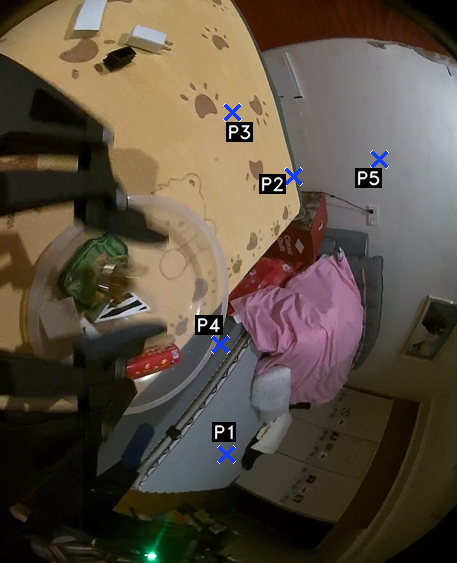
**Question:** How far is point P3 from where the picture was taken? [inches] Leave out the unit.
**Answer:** 10

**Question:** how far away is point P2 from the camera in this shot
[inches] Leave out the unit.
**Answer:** 17

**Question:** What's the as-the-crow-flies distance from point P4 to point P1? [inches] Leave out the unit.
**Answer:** 39

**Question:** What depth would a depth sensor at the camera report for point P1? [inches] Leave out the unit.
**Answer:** 49

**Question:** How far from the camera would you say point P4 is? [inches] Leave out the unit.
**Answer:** 43

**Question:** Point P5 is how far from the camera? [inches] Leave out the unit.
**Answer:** 39

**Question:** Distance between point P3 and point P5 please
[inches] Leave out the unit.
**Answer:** 57

